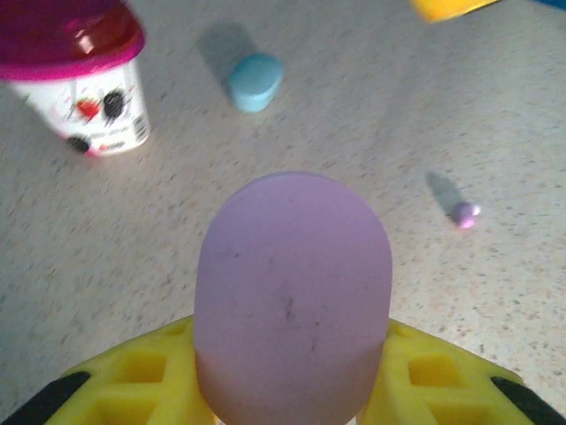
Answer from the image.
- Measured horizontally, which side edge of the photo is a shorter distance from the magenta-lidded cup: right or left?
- left
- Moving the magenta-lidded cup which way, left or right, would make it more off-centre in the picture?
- left
